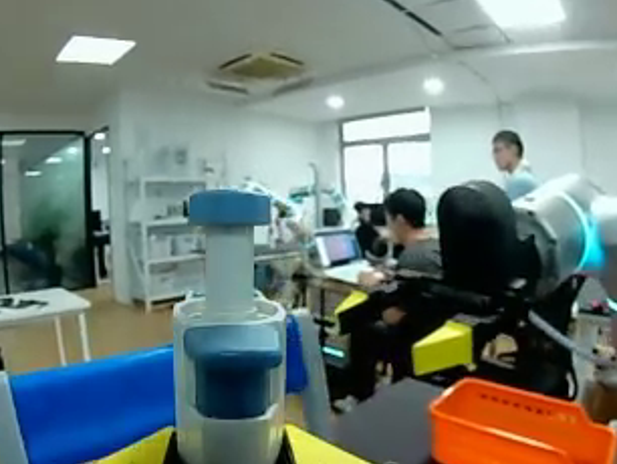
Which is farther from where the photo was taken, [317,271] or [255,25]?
[255,25]

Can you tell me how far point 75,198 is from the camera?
5.33m

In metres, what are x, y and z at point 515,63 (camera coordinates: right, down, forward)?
(2.091, -1.660, 3.647)

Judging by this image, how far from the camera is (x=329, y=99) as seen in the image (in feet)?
17.73

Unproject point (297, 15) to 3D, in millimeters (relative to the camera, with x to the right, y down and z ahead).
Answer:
(-21, -1706, 3073)

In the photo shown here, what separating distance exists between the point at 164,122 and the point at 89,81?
3.476ft

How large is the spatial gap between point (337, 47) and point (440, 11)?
1169 mm

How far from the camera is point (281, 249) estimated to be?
142.45 inches

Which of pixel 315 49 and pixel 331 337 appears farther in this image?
pixel 315 49

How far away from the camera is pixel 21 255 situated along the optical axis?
473.2cm

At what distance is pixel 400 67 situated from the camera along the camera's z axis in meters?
4.10

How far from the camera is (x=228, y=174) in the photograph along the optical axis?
548.3cm

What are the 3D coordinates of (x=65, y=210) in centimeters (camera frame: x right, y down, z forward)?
(-331.3, -34.9, 522.4)

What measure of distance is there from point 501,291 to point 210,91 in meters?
5.22

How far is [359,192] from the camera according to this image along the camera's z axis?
6.67 m

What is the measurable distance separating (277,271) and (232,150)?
172.8 cm

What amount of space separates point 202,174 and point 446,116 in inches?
131.79

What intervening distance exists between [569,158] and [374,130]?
9.772 ft

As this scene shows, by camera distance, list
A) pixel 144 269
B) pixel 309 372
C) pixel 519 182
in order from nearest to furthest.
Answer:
1. pixel 309 372
2. pixel 519 182
3. pixel 144 269

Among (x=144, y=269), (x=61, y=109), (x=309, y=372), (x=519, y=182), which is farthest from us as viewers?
(x=61, y=109)

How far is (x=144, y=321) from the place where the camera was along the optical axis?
12.784ft

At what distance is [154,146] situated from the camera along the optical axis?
15.487 feet

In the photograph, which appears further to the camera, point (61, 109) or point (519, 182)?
point (61, 109)
